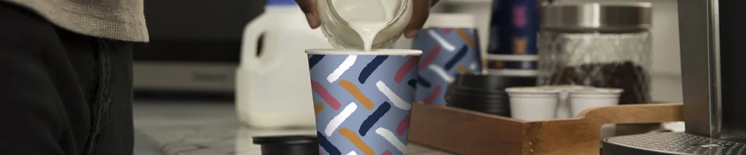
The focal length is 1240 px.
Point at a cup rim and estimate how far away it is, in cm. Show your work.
Location: (364, 53)
Opposite edges: (306, 51), (420, 53)
Size in pixels = √((420 - 306)² + (53 - 51)²) = 114 px
True size ≈ 9.0 cm
Distance = focal length · true size / size in pixels = 1240 · 9.0 / 114 = 97.9 cm
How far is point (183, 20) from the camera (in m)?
1.709
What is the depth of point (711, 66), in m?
1.030
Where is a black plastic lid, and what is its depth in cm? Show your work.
Location: (492, 81)
Opposite edges: (454, 81), (535, 82)
Size in pixels = √((535 - 454)² + (82 - 81)²) = 81 px
True size ≈ 8.3 cm
Distance = focal length · true size / size in pixels = 1240 · 8.3 / 81 = 127.1 cm
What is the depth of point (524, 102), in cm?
117.1
